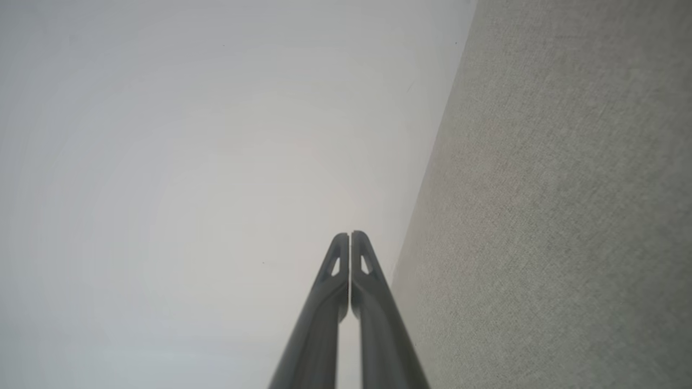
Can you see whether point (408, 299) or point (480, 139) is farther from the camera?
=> point (408, 299)
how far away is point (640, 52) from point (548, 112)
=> about 6.0 cm
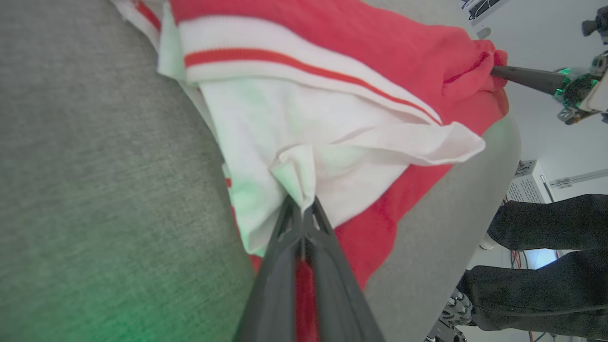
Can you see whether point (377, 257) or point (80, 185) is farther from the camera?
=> point (377, 257)
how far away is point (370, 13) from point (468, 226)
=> about 21.5 cm
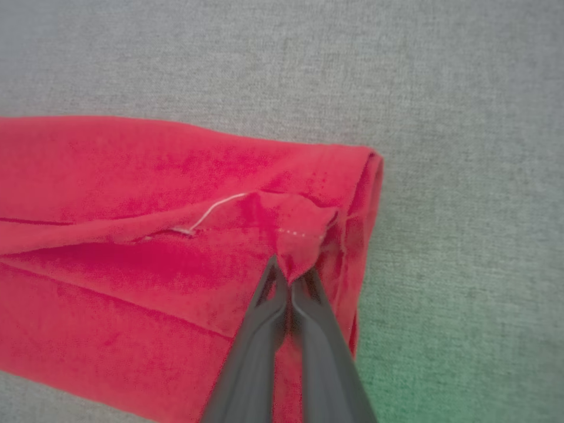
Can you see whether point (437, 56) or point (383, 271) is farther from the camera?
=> point (437, 56)
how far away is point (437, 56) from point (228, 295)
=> about 13.9 cm
